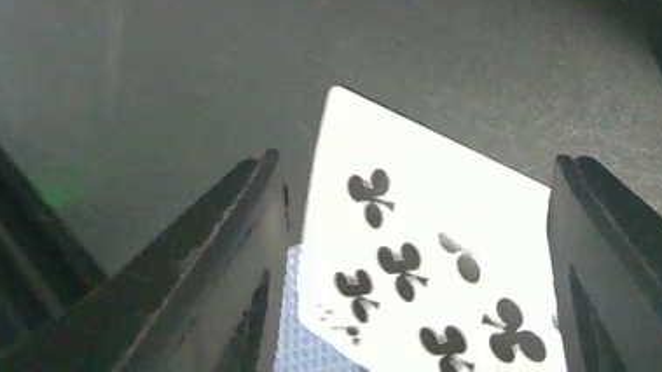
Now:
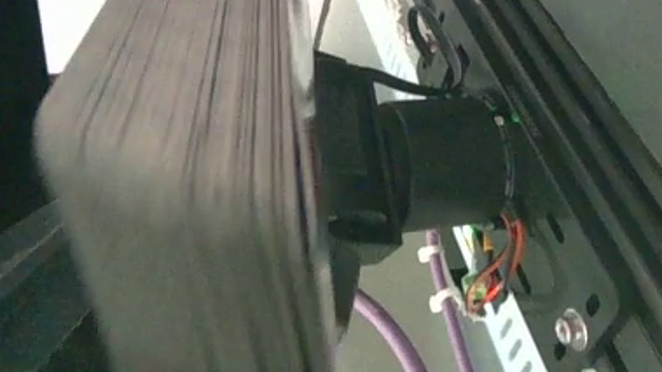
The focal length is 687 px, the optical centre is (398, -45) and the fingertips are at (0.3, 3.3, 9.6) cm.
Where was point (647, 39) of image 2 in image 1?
[57, 129]
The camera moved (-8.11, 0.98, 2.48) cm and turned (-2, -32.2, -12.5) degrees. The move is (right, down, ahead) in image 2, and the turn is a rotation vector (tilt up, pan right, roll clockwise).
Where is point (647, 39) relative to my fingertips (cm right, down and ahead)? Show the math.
Same point in image 1: (57, 129)
Lens distortion: small
Without the rotation = (57, 129) rotated by (2, 32.2, 12.5) degrees = (443, 57)
Shift in x = 443 - 647 = -204 px
Pixels from centre = 443 - 398 = 45 px
Depth = (focal length * move right - pixels from centre * move ahead) / shift = (687 * (-8.11) - 45 * 2.48) / (-204) = (-5571.57 - 111.6) / (-204) = -5683.17 / (-204) = 27.9 cm
Right of the camera = (x - centre x) * depth / focal length = (647 - 398) * 27.9 / 687 = 10.1 cm
Down from the camera = (y - centre y) * depth / focal length = (39 - (-45)) * 27.9 / 687 = 3.4 cm
Offset = (right, down, depth) - fingertips = (10.1, 3.4, 27.9) - (0.3, 3.3, 9.6) = (9.8, 0.1, 18.3) cm
Between the fingers? no
